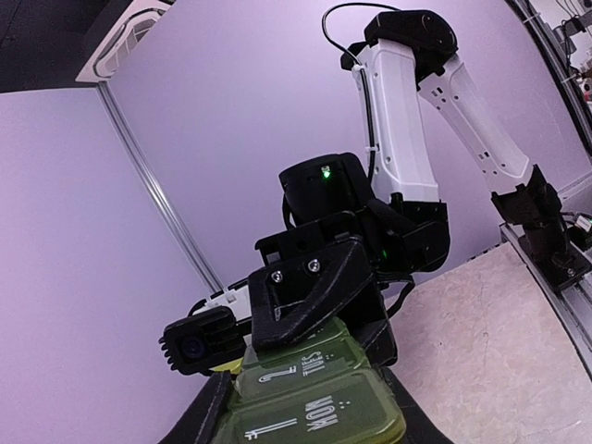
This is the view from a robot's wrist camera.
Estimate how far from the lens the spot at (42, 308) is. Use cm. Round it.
approximately 49 cm
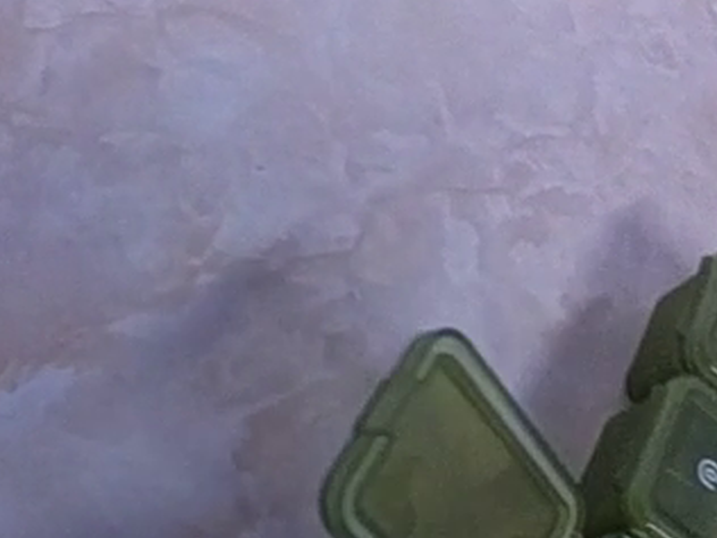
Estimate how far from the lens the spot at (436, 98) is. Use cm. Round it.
approximately 16 cm
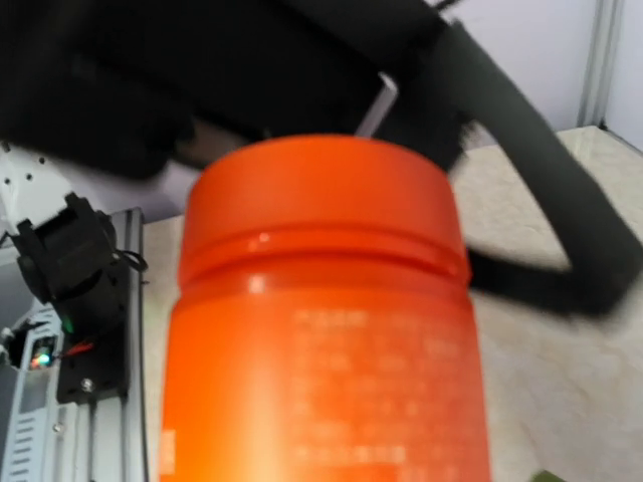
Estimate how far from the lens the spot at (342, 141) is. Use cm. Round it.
approximately 7 cm
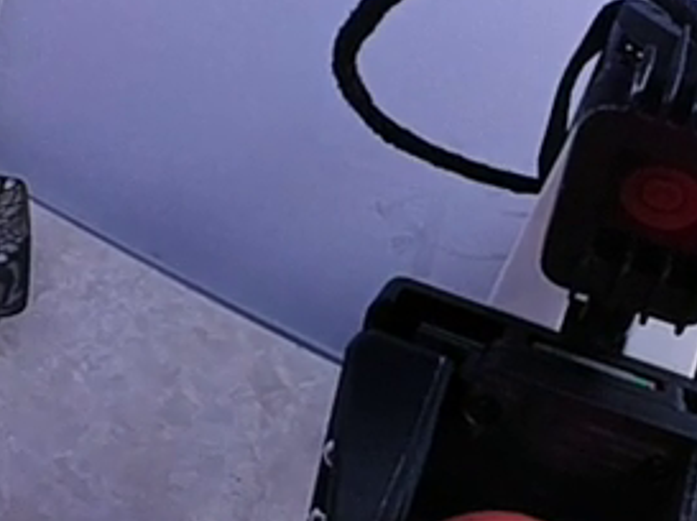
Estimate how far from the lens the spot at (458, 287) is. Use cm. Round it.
approximately 75 cm
